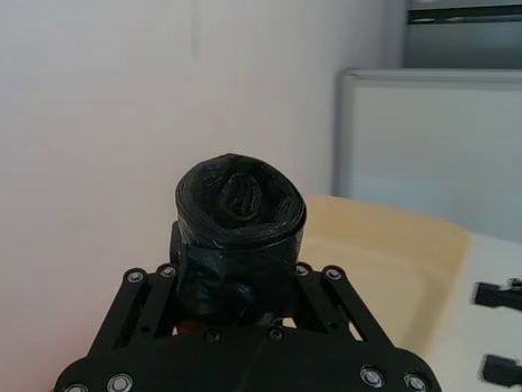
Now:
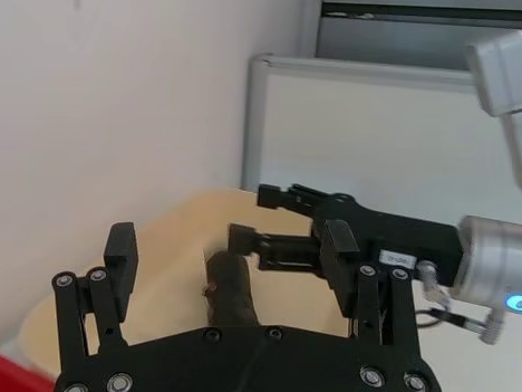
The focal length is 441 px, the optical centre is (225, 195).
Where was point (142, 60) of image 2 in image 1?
[246, 92]
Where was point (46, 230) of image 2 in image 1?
hidden
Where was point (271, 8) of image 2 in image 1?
[357, 25]
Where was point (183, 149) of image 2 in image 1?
[281, 161]
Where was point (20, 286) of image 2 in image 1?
hidden
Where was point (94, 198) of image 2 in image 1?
hidden
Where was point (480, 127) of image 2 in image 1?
out of view
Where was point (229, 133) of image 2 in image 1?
[321, 144]
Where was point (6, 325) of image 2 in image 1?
hidden
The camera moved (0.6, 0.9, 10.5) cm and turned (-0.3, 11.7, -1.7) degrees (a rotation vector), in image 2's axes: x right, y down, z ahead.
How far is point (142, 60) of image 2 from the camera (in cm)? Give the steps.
Same point in image 1: (246, 92)
Lens distortion: small
Corrected for the turn = (246, 92) rotated by (0.3, -11.7, 1.7) degrees = (158, 88)
Disparity in y = 88 - 60 = 28 px
Pixels from centre = 88 - 195 = -107 px
Depth = (focal length * move down - pixels from centre * move ahead) / disparity = (441 * 0.9 - (-107) * 10.5) / 28 = (396.9 - (-1123.5)) / 28 = 1520.4 / 28 = 54.3 cm
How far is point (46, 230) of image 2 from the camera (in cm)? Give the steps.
Same point in image 1: hidden, so can't triangulate
Depth by eye ~ 47.4 cm
